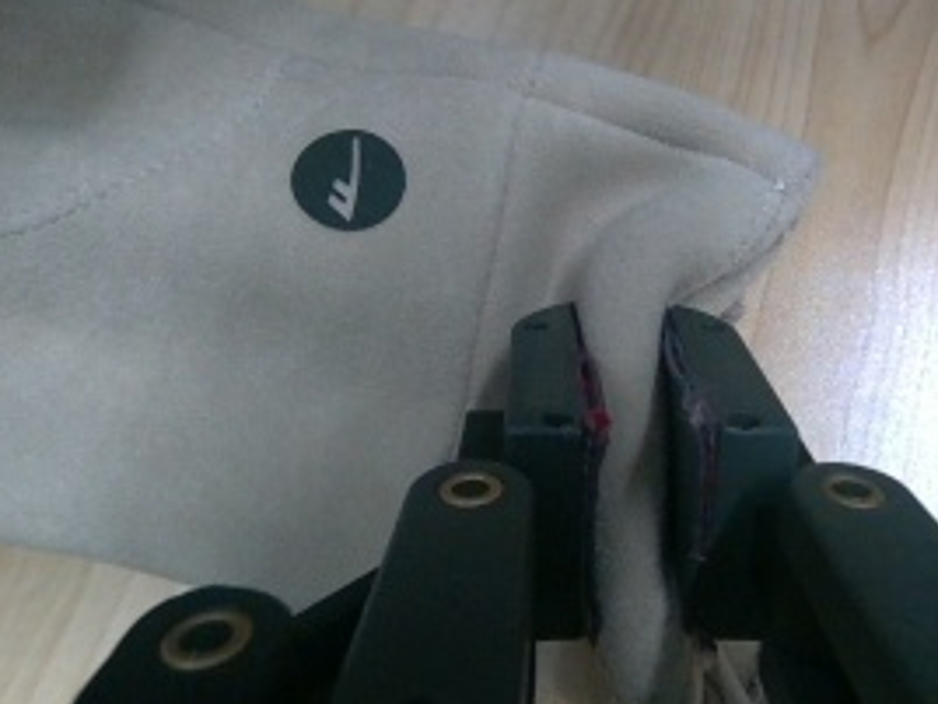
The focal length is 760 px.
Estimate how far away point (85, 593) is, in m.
0.156
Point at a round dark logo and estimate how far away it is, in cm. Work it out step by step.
Location: (348, 180)
Endpoints: (292, 180), (404, 180)
Size in the image = 404 − 292 = 112 px
Actual size ≈ 2.0 cm
Distance from the camera = focal length × actual size / size in the image = 760 × 2.0 / 112 = 13.6 cm
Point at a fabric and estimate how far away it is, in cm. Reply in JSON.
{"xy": [106, 124], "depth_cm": 14.3}
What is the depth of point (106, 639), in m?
0.152
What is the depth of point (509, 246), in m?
0.128
